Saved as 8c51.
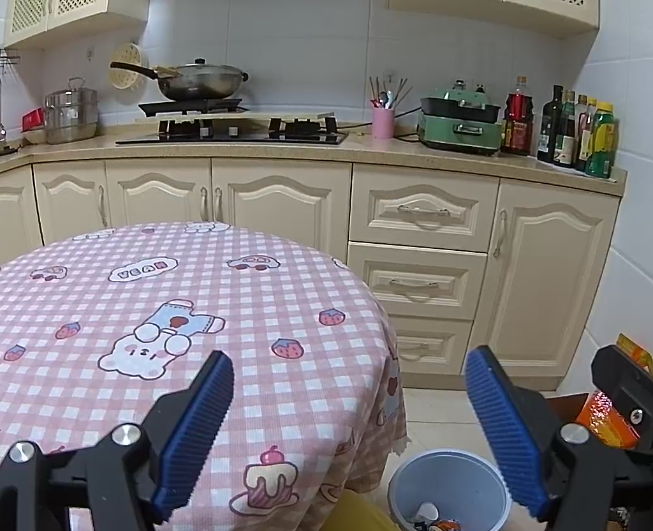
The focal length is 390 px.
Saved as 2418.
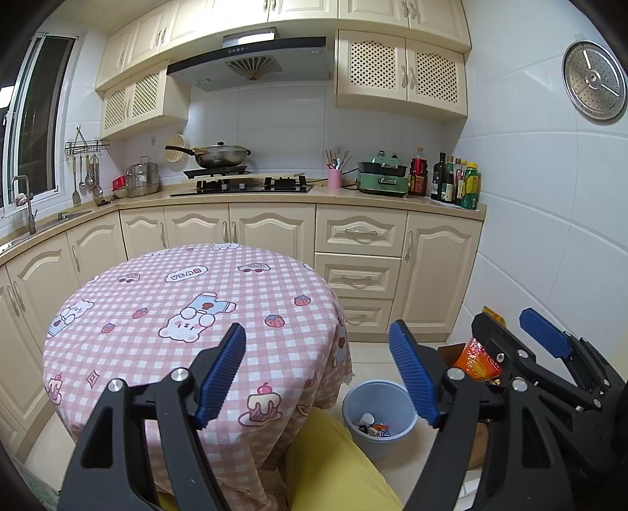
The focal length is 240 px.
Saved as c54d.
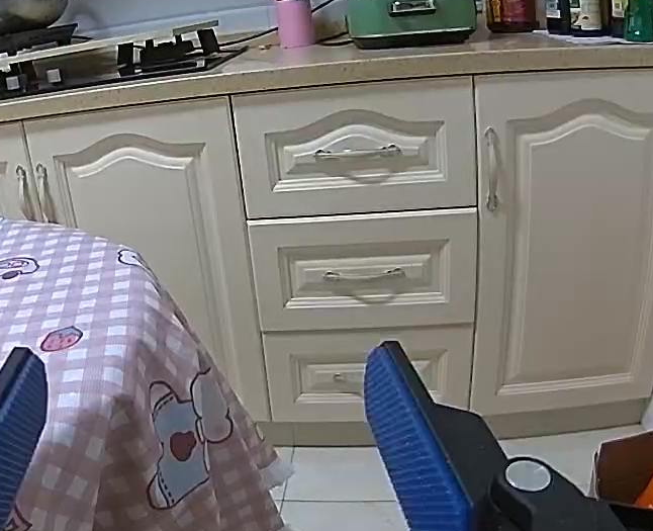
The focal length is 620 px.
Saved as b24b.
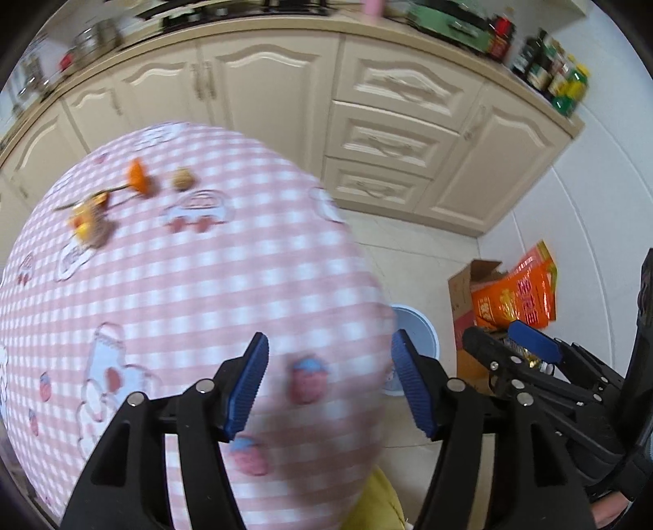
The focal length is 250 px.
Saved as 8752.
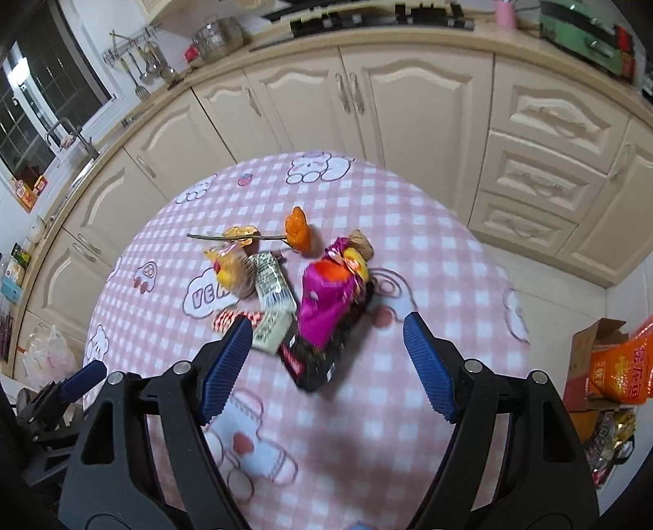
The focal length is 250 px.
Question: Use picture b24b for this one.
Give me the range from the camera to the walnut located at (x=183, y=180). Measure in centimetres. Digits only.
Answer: 19

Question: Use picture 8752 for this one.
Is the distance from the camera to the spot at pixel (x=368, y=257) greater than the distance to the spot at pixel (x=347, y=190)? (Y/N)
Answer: N

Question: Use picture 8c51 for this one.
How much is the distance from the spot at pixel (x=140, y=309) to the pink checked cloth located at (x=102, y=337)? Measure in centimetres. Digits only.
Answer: 6

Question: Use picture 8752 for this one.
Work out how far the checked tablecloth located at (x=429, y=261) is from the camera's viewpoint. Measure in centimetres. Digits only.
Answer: 19

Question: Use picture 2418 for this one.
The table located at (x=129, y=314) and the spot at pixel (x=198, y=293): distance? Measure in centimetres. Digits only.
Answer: 13

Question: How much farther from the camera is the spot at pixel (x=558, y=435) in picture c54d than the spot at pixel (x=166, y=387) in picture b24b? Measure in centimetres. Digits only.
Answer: 112

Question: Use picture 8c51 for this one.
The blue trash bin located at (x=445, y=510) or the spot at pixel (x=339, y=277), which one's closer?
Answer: spot at pixel (x=339, y=277)

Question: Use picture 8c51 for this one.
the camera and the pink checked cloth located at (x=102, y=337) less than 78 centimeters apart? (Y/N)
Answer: Y

